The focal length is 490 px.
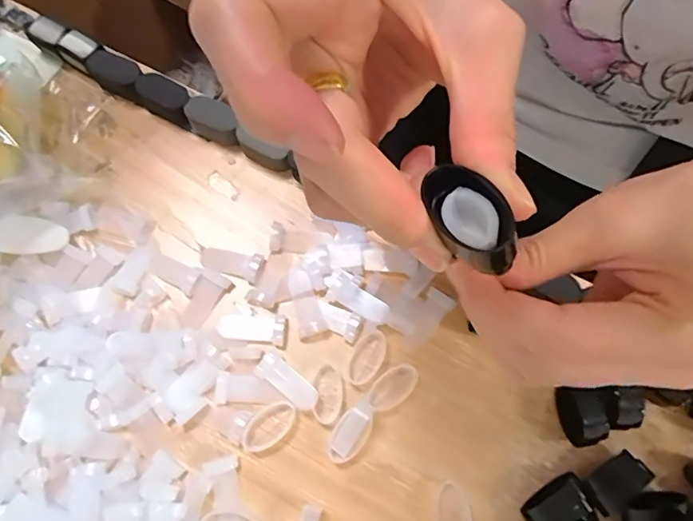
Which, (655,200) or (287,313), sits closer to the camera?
(655,200)

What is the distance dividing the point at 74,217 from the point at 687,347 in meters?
0.32

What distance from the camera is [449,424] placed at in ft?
0.90

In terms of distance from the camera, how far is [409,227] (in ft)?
0.46

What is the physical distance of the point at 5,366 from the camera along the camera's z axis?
27.6cm

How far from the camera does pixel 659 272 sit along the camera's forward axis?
168 mm

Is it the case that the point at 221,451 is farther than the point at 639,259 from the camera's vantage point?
Yes

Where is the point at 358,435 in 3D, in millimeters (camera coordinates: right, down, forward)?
(7, 92, 258)

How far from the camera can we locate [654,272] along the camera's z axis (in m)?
0.17

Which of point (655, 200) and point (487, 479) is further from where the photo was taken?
point (487, 479)

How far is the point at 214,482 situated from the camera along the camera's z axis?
0.26m

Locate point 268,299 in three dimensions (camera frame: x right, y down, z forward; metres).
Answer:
(-0.046, 0.023, 0.291)

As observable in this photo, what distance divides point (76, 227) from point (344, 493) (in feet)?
0.73

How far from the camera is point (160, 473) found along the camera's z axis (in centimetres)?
25.9

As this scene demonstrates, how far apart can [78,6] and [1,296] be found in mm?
717

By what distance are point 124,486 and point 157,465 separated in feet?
0.06

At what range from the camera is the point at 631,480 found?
0.824ft

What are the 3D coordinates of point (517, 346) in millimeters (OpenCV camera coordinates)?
(66, 33, 188)

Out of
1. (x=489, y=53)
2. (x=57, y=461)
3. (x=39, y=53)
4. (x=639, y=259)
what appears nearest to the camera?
(x=489, y=53)

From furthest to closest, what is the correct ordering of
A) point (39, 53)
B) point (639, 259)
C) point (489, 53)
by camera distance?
point (39, 53), point (639, 259), point (489, 53)

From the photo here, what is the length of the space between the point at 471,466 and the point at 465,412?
1.10 inches

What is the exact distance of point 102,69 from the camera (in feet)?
1.06

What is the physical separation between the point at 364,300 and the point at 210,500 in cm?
13.4
